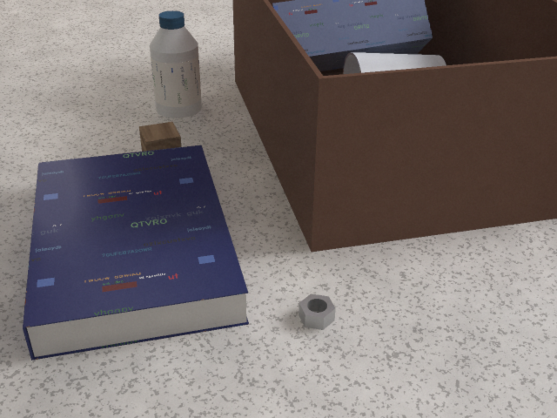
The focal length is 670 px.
Range to the bottle located at (175, 68)? Tell me briefly.
I'd estimate 0.808 m.
How much more distant than the spot at (177, 407) is the box located at (355, 28)? Tell me briefly.
0.358 m farther.
How far back from the lens is the spot at (488, 32)? Tell me briefly.
0.830 m, roughly.
Need depth of the spot at (269, 9) from the camera. Tell me briefly.
The camera is 0.668 m from the spot at (269, 9).
